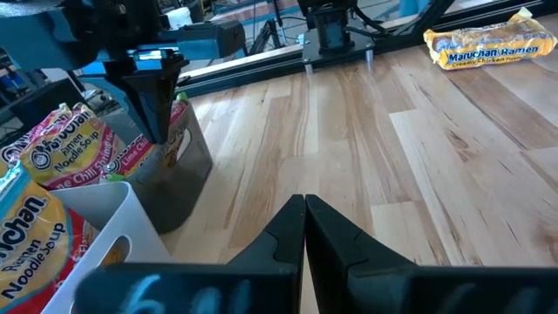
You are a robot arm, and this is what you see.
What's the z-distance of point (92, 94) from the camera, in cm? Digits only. 372.9
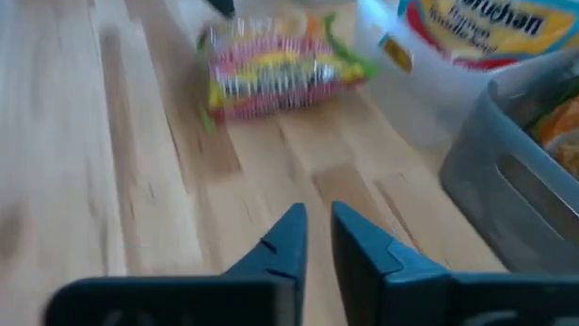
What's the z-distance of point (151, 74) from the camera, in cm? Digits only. 28.7
